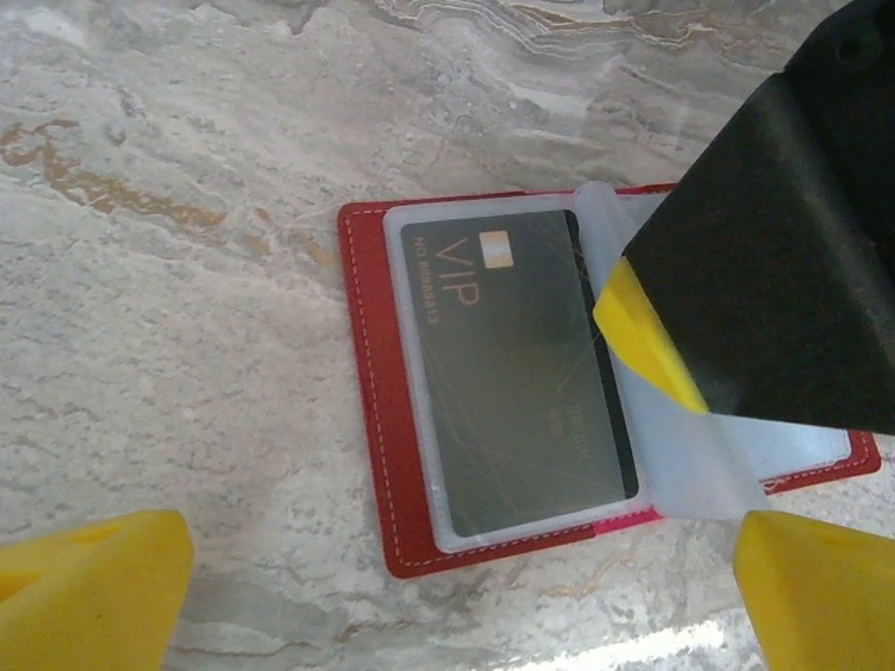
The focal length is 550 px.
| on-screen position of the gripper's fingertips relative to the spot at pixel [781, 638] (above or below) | above |
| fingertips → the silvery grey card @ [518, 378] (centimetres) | 7.2 |
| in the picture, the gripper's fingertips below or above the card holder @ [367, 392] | below |
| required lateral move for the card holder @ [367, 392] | left |
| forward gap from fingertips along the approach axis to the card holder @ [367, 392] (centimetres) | 6.4 |
